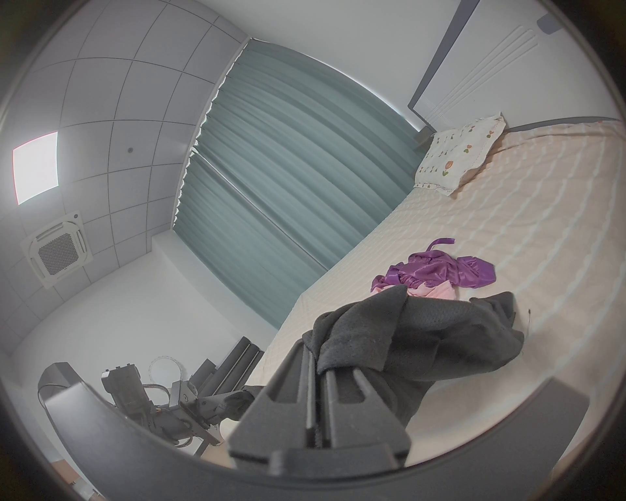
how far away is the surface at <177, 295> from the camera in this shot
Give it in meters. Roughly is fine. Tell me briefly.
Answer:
Estimated at 2.3m.
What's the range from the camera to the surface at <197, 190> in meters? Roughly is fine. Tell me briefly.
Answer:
It's about 2.1m away.
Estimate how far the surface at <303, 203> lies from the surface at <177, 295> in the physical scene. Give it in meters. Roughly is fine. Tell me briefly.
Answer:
2.5m or so.
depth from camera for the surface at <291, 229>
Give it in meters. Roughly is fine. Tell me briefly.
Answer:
Estimated at 2.0m.
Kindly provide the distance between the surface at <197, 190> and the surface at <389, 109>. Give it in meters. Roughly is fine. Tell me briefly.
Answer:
My estimate is 2.7m.
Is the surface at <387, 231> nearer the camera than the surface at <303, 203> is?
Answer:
Yep
